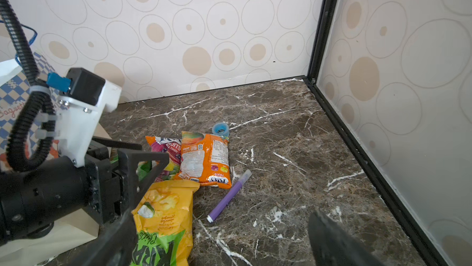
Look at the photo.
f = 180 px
Since the orange packet at pixel <205, 153> won't move, the checkered paper bag at pixel <17, 94> must go to the right in the image to meet it.
Along the camera's depth axis, the orange packet at pixel <205, 153> relative to the checkered paper bag at pixel <17, 94> is farther.
In image terms, the vertical direction the orange packet at pixel <205, 153> must move to reach the checkered paper bag at pixel <17, 94> is up.
